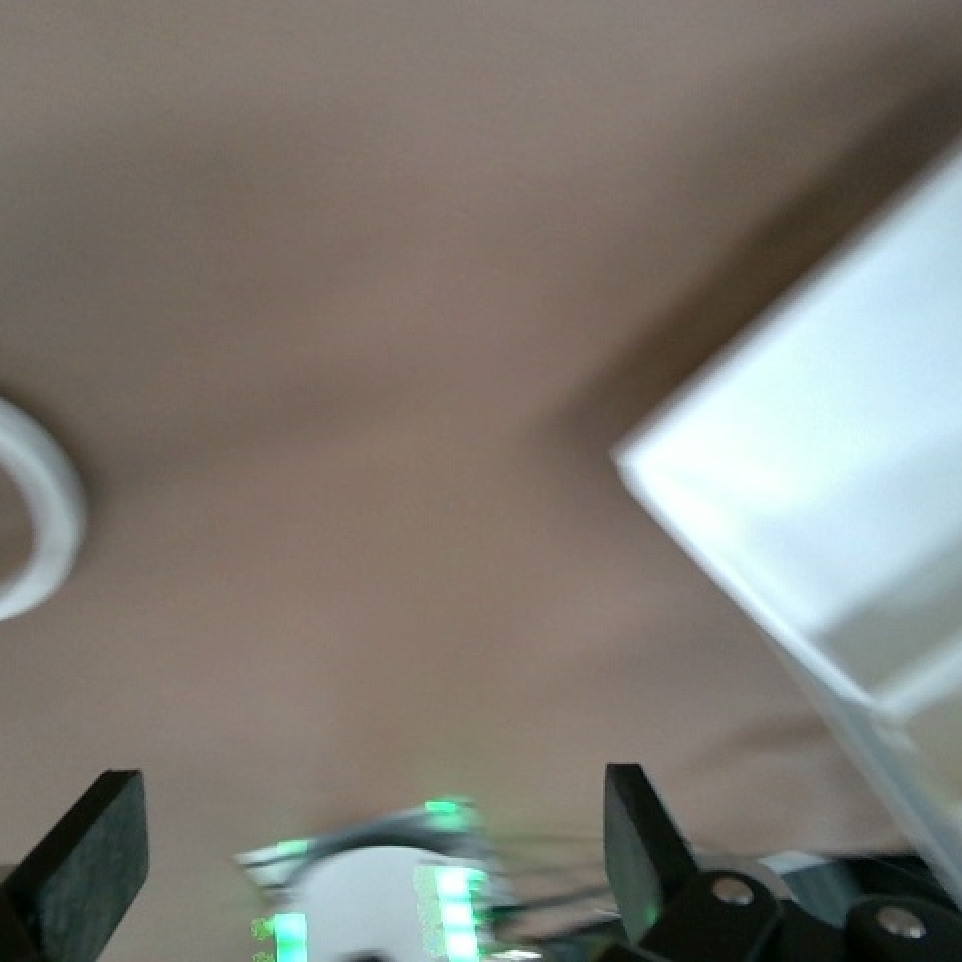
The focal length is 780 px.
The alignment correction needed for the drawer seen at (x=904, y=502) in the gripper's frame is 12 inches to the right and 1 inch up.
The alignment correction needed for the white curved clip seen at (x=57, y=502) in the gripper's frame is 8 inches to the left and 1 inch up.
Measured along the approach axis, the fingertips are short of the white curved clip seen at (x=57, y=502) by 10 inches.
